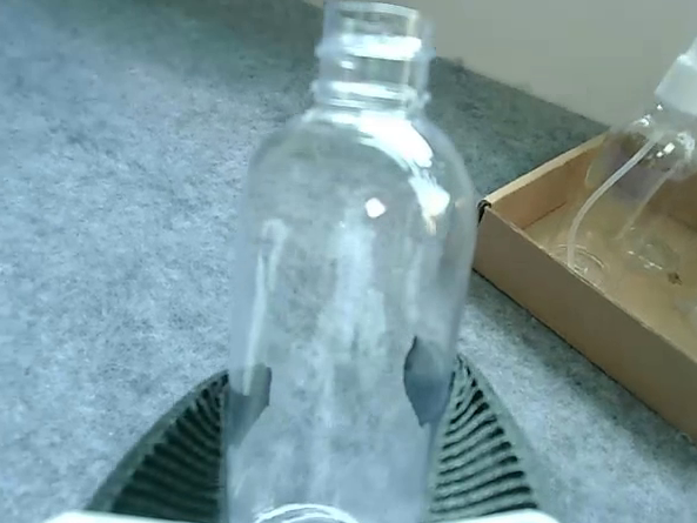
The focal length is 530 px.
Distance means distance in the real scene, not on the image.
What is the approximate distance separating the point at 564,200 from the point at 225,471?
11.57 inches

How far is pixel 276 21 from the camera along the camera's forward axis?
500 mm

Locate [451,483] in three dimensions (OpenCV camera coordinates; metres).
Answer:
(0.018, 0.038, 0.090)

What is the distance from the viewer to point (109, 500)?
0.078 metres

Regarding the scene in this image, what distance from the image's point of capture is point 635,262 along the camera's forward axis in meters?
0.306

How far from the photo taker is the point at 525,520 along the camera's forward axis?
0.077 meters

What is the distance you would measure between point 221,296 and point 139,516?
0.182 meters

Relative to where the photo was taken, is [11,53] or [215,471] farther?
[11,53]

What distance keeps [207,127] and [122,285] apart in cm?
14.6

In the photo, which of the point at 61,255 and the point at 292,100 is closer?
the point at 61,255

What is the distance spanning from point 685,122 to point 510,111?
0.218 meters

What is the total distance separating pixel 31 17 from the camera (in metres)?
0.453

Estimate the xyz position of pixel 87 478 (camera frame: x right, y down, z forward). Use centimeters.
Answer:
(-9.3, 7.8, 19.1)

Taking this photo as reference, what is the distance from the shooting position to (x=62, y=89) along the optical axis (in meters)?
0.375

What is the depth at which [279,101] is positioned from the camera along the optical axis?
1.299 ft

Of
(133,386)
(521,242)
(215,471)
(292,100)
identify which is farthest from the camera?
(292,100)

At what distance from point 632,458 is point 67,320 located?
0.819 feet

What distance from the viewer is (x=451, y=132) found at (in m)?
0.392

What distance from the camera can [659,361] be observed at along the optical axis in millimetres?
219

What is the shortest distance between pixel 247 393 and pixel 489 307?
188 mm

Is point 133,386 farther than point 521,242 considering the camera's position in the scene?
No

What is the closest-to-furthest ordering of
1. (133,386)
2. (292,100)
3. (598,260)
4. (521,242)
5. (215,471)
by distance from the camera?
(215,471)
(133,386)
(521,242)
(598,260)
(292,100)

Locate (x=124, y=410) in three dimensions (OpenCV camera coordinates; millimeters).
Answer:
(-89, 59, 211)
